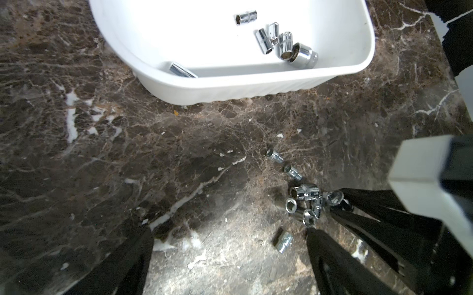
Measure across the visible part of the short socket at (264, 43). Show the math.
True size ≈ 2.9 cm
Endpoints: (258, 30), (269, 52)
Size in the image = sqrt((269 - 258)^2 + (52 - 30)^2) = 25 px
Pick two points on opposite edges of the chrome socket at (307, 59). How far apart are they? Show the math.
True size ≈ 3.2 cm
Endpoints: (291, 52), (316, 63)
Size in the image = sqrt((316 - 291)^2 + (63 - 52)^2) = 27 px
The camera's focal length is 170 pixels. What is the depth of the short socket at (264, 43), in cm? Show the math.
Depth = focal length * true size / size in the image = 170 * 2.9 / 25 = 19.7 cm
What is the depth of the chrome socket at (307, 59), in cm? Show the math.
Depth = focal length * true size / size in the image = 170 * 3.2 / 27 = 20.1 cm
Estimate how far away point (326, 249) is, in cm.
8.2
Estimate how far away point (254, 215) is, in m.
0.17
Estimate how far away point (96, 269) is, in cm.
6.0
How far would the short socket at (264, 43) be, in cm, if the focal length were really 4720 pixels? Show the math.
Depth = focal length * true size / size in the image = 4720 * 2.9 / 25 = 547.5 cm
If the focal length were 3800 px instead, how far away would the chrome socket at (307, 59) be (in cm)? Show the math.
Depth = focal length * true size / size in the image = 3800 * 3.2 / 27 = 450.4 cm
